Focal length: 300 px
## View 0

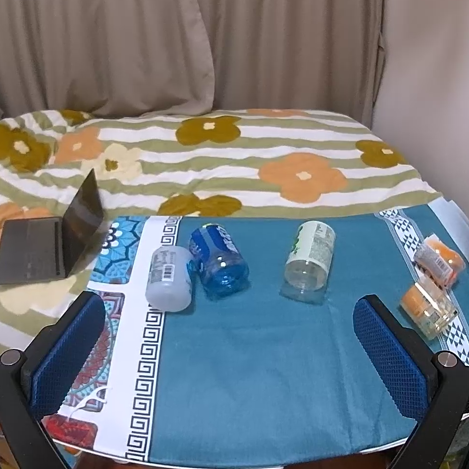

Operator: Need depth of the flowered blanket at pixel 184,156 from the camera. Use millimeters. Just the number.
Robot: 1068
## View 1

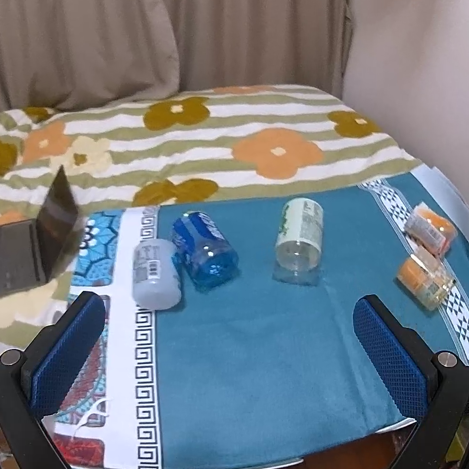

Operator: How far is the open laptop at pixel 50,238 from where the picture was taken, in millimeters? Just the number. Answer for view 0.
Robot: 763
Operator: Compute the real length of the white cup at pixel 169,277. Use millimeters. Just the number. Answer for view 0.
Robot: 91
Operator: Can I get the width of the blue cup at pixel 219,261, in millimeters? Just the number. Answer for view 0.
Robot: 62
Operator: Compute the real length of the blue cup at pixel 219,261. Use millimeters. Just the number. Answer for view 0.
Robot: 108
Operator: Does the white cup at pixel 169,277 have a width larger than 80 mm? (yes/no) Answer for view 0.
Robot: No.
